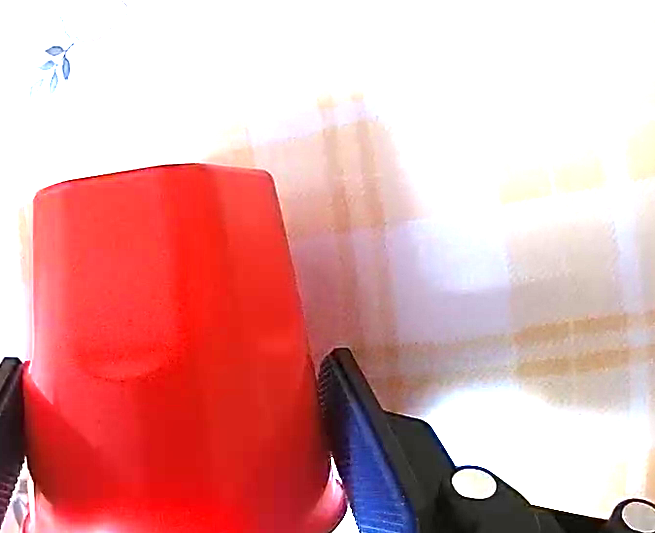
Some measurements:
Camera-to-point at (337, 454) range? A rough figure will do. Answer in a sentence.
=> The distance from the camera to the point at (337, 454) is 10 cm.
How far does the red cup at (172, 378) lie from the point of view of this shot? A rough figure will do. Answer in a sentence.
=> The camera sees the red cup at (172, 378) at a depth of 9 cm.
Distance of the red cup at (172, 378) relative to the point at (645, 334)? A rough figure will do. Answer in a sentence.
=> The actual distance between the point at (645, 334) and the red cup at (172, 378) is close to 9 cm.
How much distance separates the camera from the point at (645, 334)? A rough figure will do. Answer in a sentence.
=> The range from the camera to the point at (645, 334) is 11 cm.
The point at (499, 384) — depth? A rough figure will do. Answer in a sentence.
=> The point at (499, 384) sits 12 cm from the camera.
